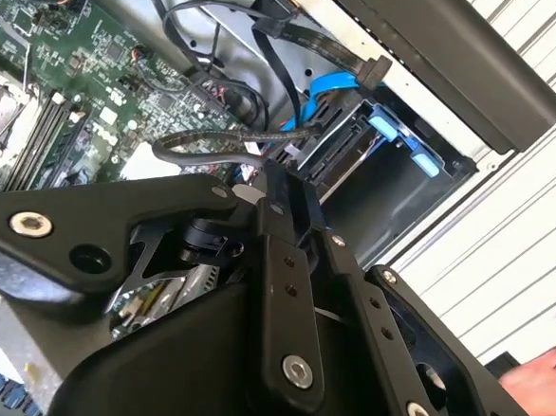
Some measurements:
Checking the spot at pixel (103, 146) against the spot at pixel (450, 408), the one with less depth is the spot at pixel (450, 408).
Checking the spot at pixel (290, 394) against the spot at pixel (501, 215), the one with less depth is the spot at pixel (290, 394).
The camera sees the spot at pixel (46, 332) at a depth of 6.3 cm.
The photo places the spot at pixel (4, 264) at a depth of 6.2 cm.
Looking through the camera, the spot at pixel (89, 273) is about 7.0 cm away.
